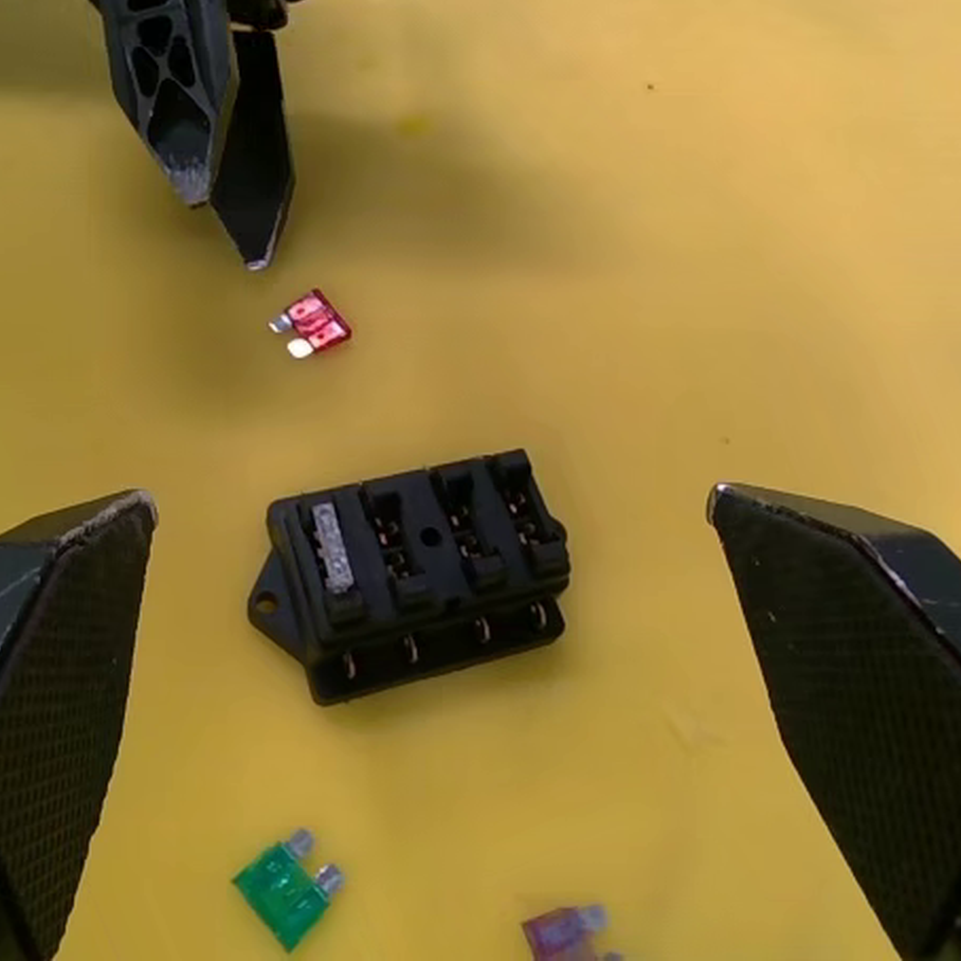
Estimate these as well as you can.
(1) Give me the depth of the fuse box at [418, 574].
Solution: 18.2 cm
(2) Give me the depth of the grey fuse at [339, 557].
Solution: 18.3 cm
(3) Give me the depth of the red fuse at [314, 327].
Solution: 24.0 cm
(4) Give me the depth of the green fuse at [284, 890].
Solution: 16.9 cm
(5) For a two-finger grasp, how wide is the red fuse at [314, 327]?
Solution: 1.7 cm
